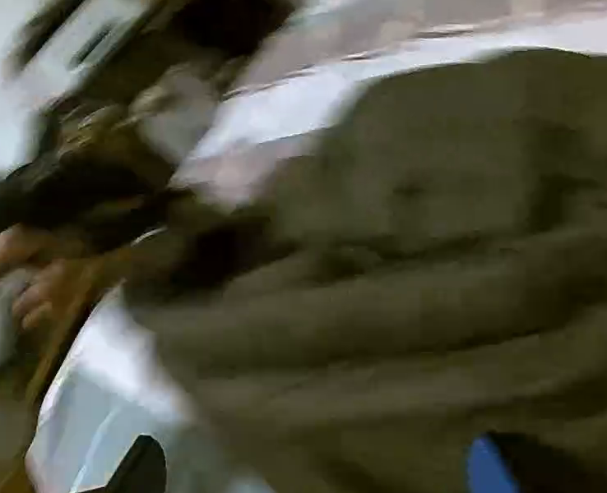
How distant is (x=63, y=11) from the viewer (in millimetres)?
1442

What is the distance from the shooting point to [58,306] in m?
0.301

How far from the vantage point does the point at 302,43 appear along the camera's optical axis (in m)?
0.930

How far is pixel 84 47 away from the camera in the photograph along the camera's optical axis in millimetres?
1524

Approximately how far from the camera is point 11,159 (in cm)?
188.9

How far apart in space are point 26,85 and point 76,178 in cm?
147.6

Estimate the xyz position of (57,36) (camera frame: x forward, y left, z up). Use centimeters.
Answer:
(145.8, 82.1, 73.0)

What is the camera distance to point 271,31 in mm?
1924

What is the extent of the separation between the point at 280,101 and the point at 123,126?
3.069 ft

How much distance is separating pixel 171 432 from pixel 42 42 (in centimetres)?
148.8

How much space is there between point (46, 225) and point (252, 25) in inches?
71.03

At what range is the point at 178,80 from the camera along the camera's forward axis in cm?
169.7

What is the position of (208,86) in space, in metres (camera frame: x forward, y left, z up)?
(1.779, 0.348, 0.594)

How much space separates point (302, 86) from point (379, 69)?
0.167 m

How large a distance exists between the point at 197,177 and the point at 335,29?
366mm

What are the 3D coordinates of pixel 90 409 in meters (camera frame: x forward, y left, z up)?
(0.659, 0.313, -0.228)

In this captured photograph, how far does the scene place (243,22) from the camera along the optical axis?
6.259 ft

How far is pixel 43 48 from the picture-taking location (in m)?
1.441
